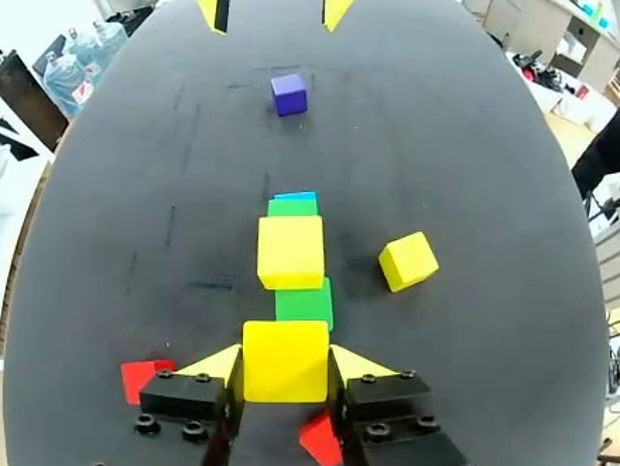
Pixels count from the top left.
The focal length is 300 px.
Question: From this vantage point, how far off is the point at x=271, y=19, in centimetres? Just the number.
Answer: 39.0

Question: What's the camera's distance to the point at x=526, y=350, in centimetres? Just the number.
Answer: 19.5

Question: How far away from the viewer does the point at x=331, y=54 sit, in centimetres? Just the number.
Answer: 34.0

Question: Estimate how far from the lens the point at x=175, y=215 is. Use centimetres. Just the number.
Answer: 24.7

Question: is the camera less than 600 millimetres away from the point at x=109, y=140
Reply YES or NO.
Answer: YES

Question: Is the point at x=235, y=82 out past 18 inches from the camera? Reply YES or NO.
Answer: NO

